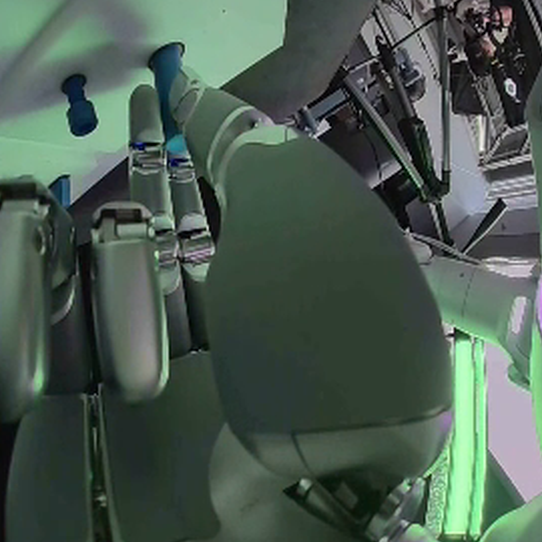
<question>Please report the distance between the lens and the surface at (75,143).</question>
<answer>Approximately 13.5 centimetres.</answer>
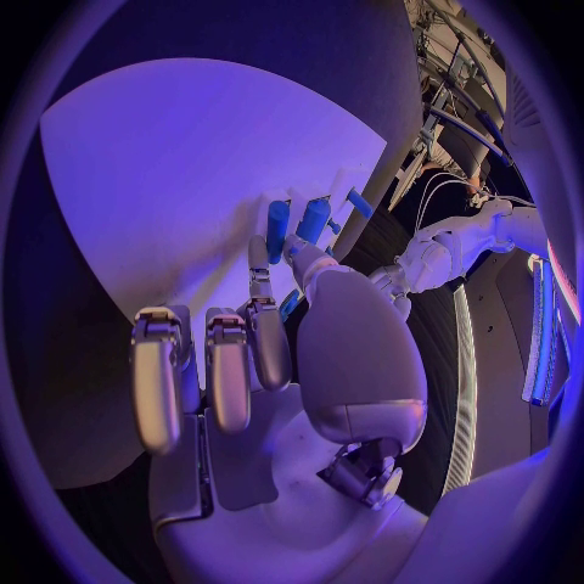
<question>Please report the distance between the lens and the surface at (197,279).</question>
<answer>Approximately 11.2 centimetres.</answer>
